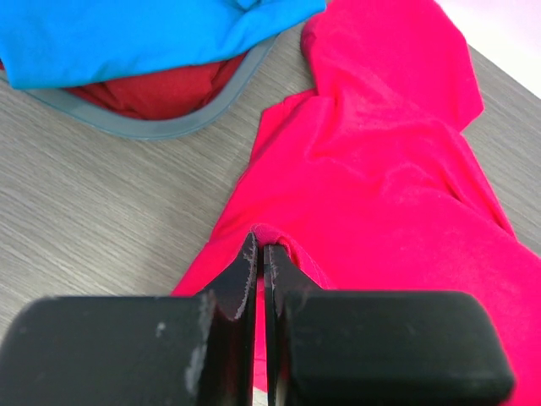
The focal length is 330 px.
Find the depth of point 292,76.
33.5 cm
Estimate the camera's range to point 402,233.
32.9 cm
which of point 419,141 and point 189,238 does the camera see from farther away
point 419,141
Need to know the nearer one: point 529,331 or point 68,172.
point 68,172
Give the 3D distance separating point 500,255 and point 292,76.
28.3 cm
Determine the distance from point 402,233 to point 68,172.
31.1 cm
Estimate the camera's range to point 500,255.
34.0 cm
